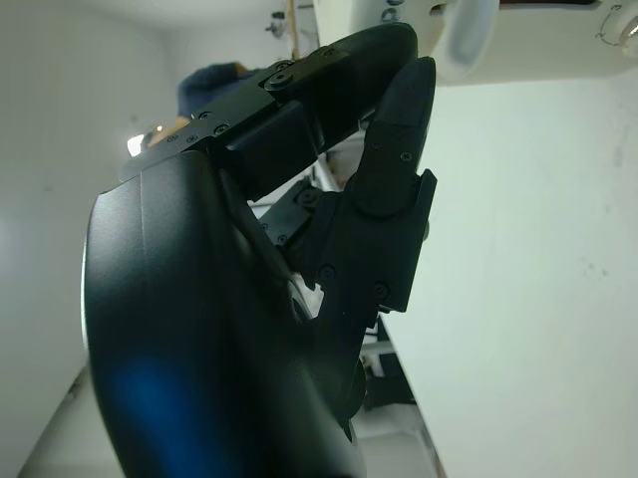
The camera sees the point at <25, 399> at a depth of 7.4 feet.
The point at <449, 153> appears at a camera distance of 1.1 feet.
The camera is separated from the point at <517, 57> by 0.4 feet.
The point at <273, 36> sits 11.7 feet from the camera.
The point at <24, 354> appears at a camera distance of 7.4 feet.
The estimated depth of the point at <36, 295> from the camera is 7.6 feet.
